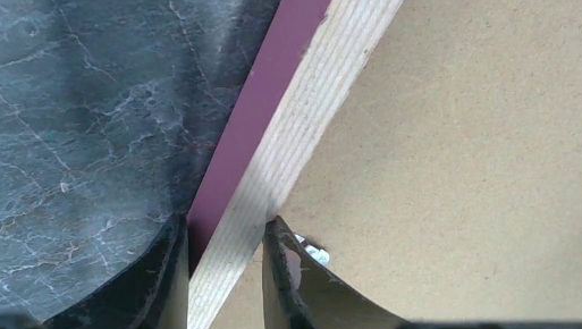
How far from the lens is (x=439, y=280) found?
8.43 inches

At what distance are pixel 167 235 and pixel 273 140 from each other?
1.39 inches

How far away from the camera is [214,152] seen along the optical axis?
0.134m

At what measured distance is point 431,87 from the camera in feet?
0.448

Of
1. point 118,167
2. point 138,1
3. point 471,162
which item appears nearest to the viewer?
point 138,1

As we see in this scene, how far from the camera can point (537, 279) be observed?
0.244m

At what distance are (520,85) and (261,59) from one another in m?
0.078

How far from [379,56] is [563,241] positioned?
150 mm

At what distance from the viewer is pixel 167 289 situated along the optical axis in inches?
3.44

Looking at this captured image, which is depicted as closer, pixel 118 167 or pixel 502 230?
pixel 118 167

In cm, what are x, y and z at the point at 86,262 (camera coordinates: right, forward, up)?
(-6.7, 15.4, -3.2)

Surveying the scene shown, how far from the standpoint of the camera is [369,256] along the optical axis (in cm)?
18.6

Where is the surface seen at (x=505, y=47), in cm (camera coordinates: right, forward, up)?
(5.5, 13.5, 3.1)

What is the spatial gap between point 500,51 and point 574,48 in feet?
0.079

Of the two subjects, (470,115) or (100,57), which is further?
(470,115)

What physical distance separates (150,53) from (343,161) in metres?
0.064

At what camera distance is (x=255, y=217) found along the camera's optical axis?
0.131m

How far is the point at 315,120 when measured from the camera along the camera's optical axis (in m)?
0.117

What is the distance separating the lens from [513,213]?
0.641 feet

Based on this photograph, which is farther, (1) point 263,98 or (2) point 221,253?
(2) point 221,253

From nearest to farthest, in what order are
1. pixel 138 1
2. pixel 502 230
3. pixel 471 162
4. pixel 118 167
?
pixel 138 1 < pixel 118 167 < pixel 471 162 < pixel 502 230

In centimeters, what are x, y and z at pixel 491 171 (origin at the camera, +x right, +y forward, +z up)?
(6.6, 17.2, -0.2)

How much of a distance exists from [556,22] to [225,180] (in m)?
0.095
